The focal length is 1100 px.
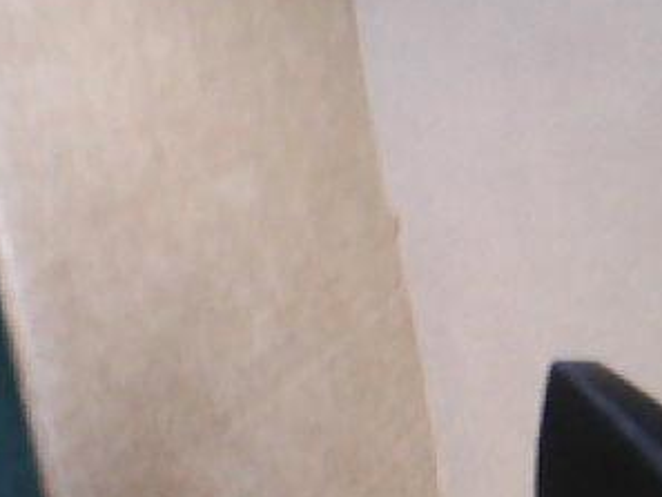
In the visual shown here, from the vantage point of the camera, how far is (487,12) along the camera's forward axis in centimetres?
26.3

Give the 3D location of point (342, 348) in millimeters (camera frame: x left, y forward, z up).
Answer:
(-2, 196, -17)

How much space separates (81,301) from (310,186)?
2.36 inches

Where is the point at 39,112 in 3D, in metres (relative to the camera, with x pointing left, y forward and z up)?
(0.037, 0.136, 0.017)

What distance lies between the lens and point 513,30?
0.27 metres

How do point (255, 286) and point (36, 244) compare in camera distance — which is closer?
point (36, 244)

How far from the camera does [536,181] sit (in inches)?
10.73

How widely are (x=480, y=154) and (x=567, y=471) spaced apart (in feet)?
0.52

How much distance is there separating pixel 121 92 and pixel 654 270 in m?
0.17

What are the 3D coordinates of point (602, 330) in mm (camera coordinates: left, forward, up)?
(-66, 282, -20)

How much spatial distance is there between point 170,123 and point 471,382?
13.8 centimetres

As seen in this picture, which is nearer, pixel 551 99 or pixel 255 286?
pixel 255 286

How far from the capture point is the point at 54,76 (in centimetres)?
13.8

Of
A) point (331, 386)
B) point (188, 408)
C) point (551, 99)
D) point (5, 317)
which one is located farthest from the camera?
point (551, 99)

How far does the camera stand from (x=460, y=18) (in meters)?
0.26

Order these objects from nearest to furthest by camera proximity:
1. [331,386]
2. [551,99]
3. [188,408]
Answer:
[188,408] < [331,386] < [551,99]

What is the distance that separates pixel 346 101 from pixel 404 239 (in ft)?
0.22

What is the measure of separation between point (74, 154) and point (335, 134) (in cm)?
6.8

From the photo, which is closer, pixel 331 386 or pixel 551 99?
pixel 331 386

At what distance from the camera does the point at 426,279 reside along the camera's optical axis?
0.880 feet

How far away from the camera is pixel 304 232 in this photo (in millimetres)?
187

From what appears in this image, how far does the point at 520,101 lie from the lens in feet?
0.88

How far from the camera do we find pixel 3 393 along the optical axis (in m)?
0.24
